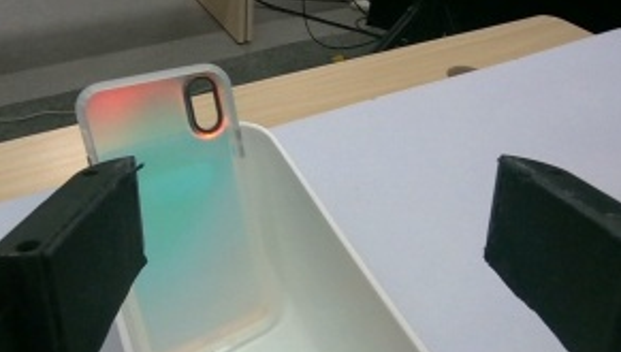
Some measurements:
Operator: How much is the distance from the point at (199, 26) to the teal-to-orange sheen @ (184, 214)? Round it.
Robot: 182 centimetres
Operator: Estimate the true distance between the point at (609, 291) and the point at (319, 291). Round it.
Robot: 17 centimetres
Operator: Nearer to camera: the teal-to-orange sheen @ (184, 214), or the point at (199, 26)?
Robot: the teal-to-orange sheen @ (184, 214)
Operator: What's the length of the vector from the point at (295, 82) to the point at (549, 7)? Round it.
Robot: 99 centimetres
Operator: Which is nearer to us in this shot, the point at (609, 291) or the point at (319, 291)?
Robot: the point at (609, 291)
